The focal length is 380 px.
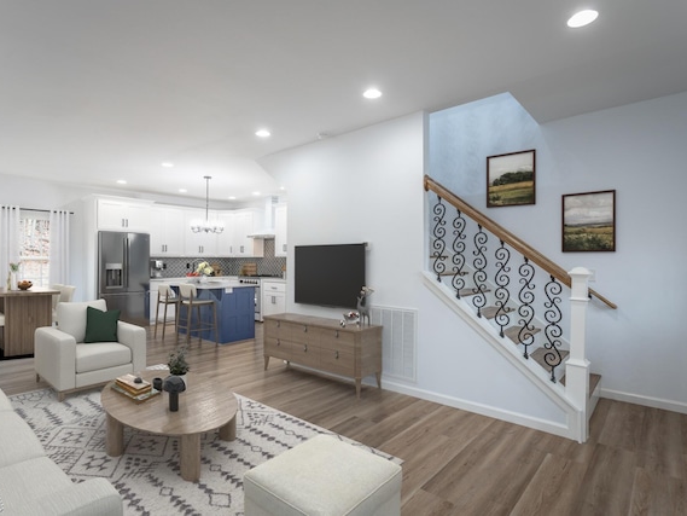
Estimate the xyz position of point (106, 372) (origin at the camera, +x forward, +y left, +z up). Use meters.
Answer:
(3.79, 2.39, -1.16)

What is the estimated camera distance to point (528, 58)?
290cm

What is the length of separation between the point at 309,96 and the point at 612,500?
3.68m

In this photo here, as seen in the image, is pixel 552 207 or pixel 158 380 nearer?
pixel 158 380

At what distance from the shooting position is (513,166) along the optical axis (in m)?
4.53

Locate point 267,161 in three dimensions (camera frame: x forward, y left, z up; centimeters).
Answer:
(546, 110, 139)

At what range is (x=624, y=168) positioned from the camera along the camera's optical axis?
391cm

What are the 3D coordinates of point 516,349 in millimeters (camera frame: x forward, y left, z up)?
(3351, -1486, -793)

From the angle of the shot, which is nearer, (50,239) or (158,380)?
(158,380)

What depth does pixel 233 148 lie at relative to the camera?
5070 millimetres

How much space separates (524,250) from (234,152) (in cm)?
390

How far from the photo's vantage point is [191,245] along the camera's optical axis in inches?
342

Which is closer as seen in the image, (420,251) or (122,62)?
(122,62)

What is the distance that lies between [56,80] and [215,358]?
362 cm

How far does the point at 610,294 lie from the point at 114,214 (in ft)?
25.7

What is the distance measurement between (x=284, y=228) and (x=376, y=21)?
579 cm

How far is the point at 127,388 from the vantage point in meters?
2.81

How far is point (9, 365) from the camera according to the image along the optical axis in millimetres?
4702

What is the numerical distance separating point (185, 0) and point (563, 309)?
4.38 metres

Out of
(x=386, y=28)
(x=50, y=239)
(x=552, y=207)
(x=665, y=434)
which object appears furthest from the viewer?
(x=50, y=239)

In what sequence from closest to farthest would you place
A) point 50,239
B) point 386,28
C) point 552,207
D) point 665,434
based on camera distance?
point 386,28, point 665,434, point 552,207, point 50,239

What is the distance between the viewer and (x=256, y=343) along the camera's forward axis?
6185 millimetres

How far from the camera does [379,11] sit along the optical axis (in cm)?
233
